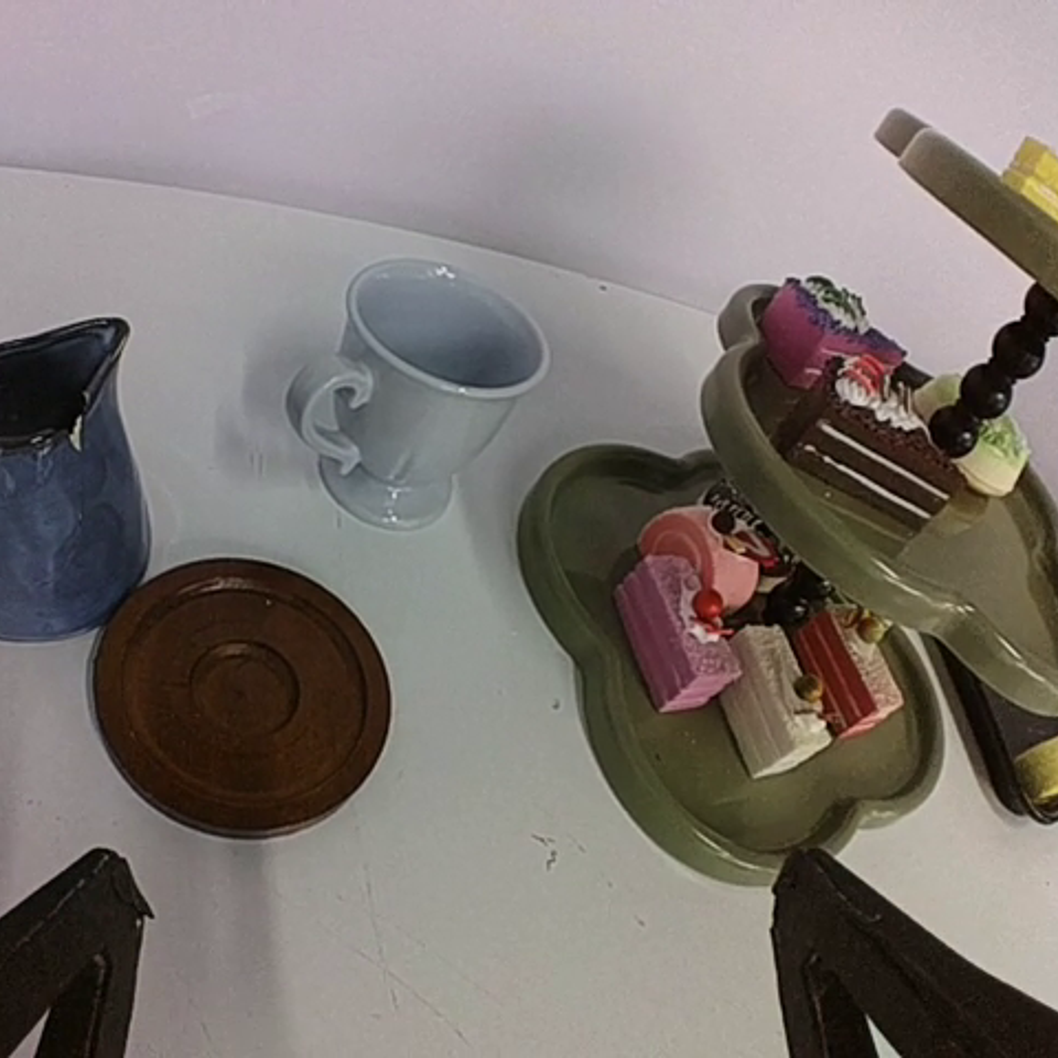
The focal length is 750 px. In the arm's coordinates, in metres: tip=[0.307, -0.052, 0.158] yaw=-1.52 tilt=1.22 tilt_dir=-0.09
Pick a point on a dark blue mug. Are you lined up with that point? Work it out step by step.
Dark blue mug: at (9, 486)
Spot straight below the gripper: (282, 996)
Offset right in the picture: about -0.116 m
Offset up in the picture: about 0.120 m
Picture right, in the arm's axes = (cos(yaw), sin(yaw)) = (cos(-1.52), sin(-1.52)) = (0.051, -0.999)
Picture up, in the arm's axes = (-sin(yaw), cos(yaw)) = (0.999, 0.051)
Move = offset right * picture right + offset up * picture up = -0.116 * (0.051, -0.999) + 0.120 * (0.999, 0.051) = (0.114, 0.122) m
New position = tip + move = (0.307, -0.052) + (0.114, 0.122) = (0.421, 0.070) m
Length of the move = sqrt(0.114^2 + 0.122^2) = 0.167 m
Lined up (within 0.02 m)? 0.167 >= 0.02, so no
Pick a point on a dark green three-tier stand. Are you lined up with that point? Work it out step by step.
Dark green three-tier stand: at (682, 776)
Spot straight below the gripper: (282, 996)
Offset right in the picture: about 0.161 m
Offset up in the picture: about 0.100 m
Picture right, in the arm's axes = (cos(yaw), sin(yaw)) = (cos(-1.52), sin(-1.52)) = (0.051, -0.999)
Picture up, in the arm's axes = (-sin(yaw), cos(yaw)) = (0.999, 0.051)
Move = offset right * picture right + offset up * picture up = 0.161 * (0.051, -0.999) + 0.100 * (0.999, 0.051) = (0.108, -0.156) m
New position = tip + move = (0.307, -0.052) + (0.108, -0.156) = (0.415, -0.208) m
Length of the move = sqrt(0.108^2 + (-0.156)^2) = 0.190 m
Lined up (within 0.02 m)? 0.190 >= 0.02, so no
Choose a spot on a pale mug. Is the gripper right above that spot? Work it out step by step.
Pale mug: at (417, 386)
Spot straight below the gripper: (282, 996)
Offset right in the picture: about 0.008 m
Offset up in the picture: about 0.195 m
Picture right, in the arm's axes = (cos(yaw), sin(yaw)) = (cos(-1.52), sin(-1.52)) = (0.051, -0.999)
Picture up, in the arm's axes = (-sin(yaw), cos(yaw)) = (0.999, 0.051)
Move = offset right * picture right + offset up * picture up = 0.008 * (0.051, -0.999) + 0.195 * (0.999, 0.051) = (0.195, 0.002) m
New position = tip + move = (0.307, -0.052) + (0.195, 0.002) = (0.502, -0.050) m
Length of the move = sqrt(0.195^2 + 0.002^2) = 0.195 m
Lined up (within 0.02 m)? 0.195 >= 0.02, so no
